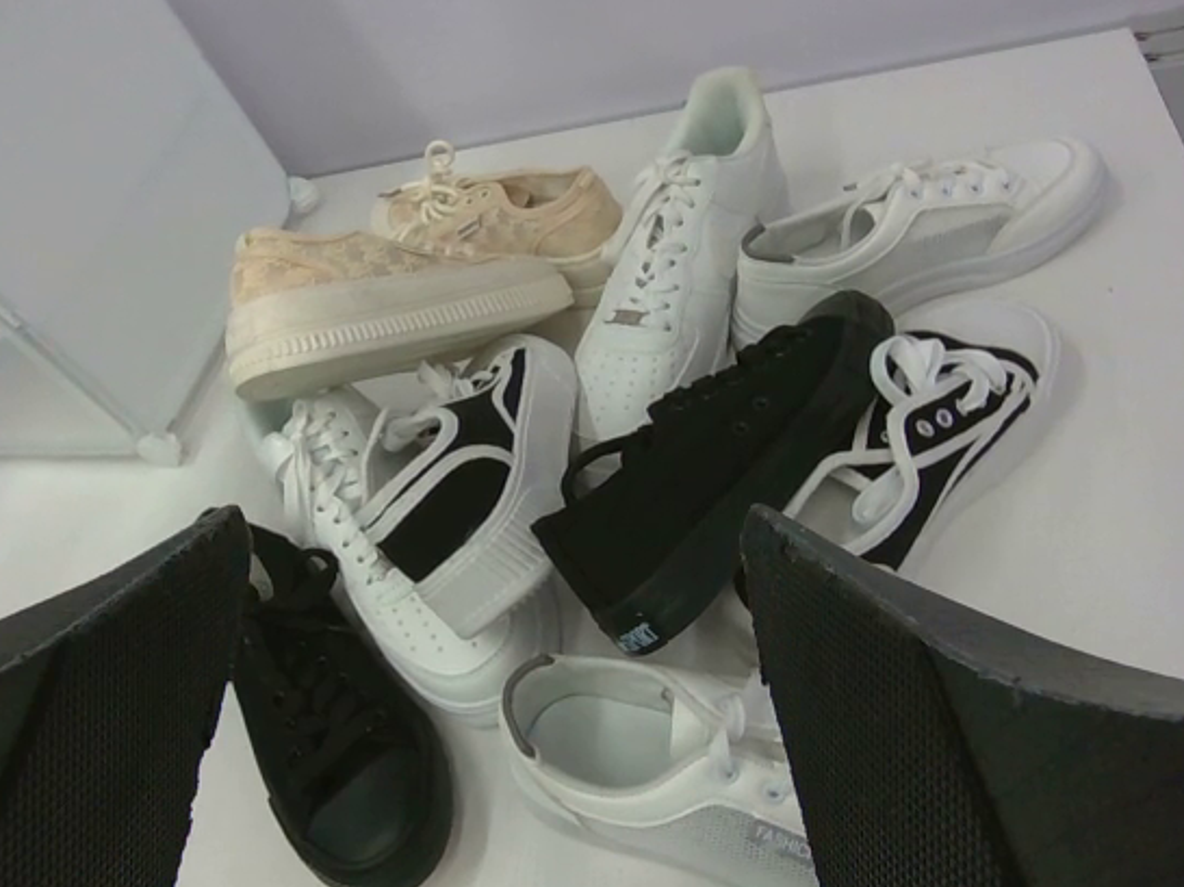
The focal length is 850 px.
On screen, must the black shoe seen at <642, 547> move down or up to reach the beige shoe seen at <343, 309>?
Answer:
Up
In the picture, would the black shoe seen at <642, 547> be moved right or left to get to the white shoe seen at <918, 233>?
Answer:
Right
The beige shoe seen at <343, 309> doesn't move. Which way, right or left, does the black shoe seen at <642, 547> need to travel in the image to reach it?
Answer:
Left
